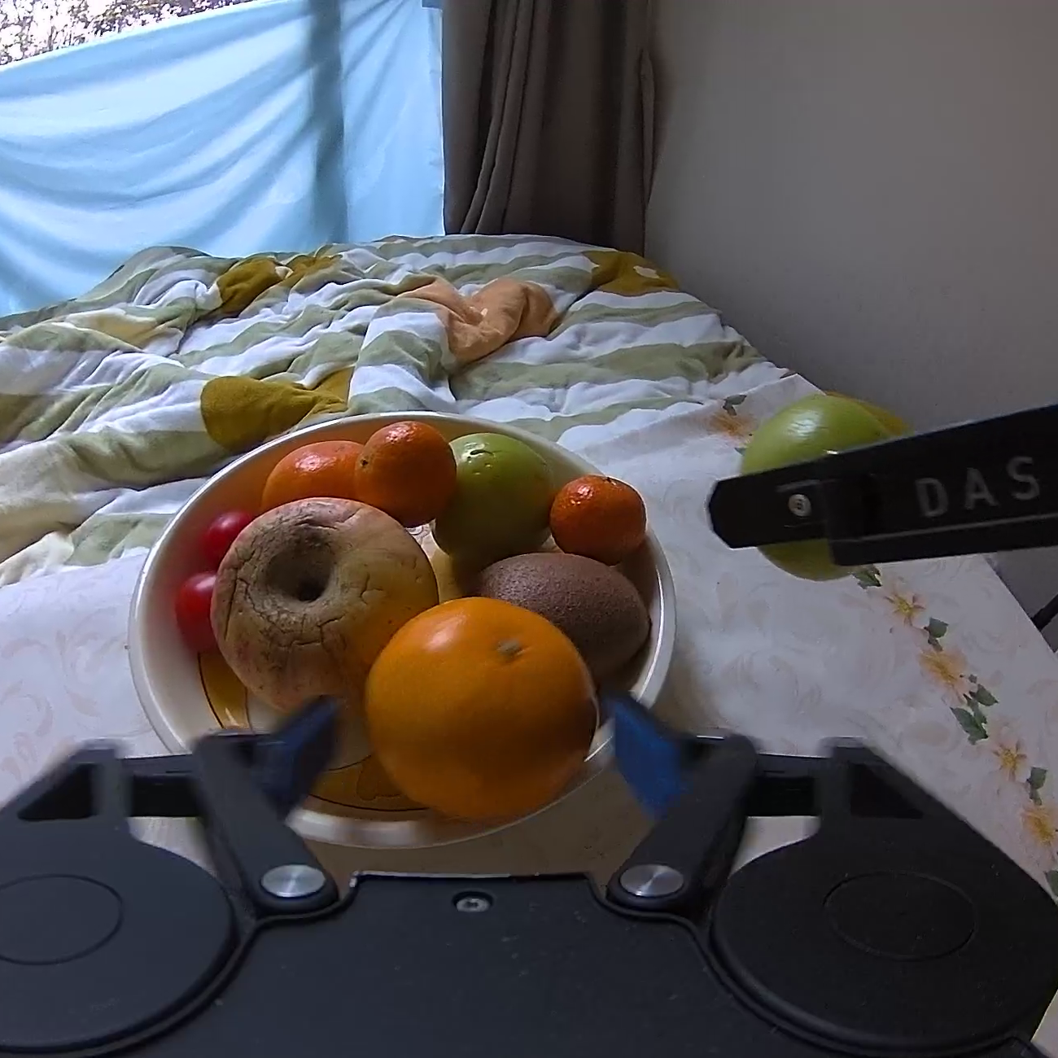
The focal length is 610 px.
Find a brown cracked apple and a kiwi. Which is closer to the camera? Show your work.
Brown cracked apple: at (316, 585), depth ≈ 16.7 cm
Kiwi: at (601, 611), depth ≈ 18.8 cm
Depths: 16.7 < 18.8
Closer to the camera: brown cracked apple
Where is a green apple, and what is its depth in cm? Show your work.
Location: (496, 516)
Edge pixels: (454, 493), (548, 514)
Apparent span = √((548 - 454)² + (514 - 493)²) = 96 px
Physical span ≈ 3.5 cm
Distance = focal length · physical span / apparent span = 610 · 3.5 / 96 = 22.2 cm
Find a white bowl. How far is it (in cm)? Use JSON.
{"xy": [392, 820], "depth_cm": 15.1}
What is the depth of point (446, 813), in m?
0.14
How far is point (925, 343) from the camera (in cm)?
61.2
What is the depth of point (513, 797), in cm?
13.5
